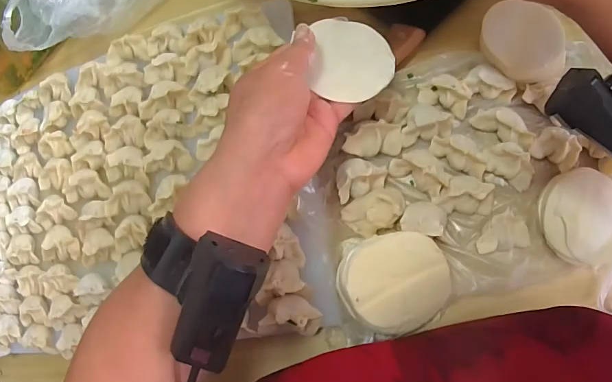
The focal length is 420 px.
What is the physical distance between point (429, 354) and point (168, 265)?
0.519 feet

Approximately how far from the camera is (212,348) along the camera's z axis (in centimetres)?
20.8

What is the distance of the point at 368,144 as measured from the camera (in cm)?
33.9

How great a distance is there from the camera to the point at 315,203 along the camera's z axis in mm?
327

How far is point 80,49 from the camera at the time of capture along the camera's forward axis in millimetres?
448

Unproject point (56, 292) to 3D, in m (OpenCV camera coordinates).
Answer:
(-0.258, 0.098, 0.366)

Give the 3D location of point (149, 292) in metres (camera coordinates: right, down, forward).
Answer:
(-0.094, 0.058, 0.232)

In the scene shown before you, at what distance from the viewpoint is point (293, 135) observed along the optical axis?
0.25 m

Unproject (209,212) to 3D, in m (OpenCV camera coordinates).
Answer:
(-0.056, 0.012, 0.239)

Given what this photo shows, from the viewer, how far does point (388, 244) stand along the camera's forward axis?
305 mm

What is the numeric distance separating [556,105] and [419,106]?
14.3 centimetres

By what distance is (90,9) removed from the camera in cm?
40.0

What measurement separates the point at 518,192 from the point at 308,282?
190 millimetres

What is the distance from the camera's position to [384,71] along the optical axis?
29.7cm

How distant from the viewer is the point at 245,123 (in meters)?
0.24

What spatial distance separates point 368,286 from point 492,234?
0.354 feet
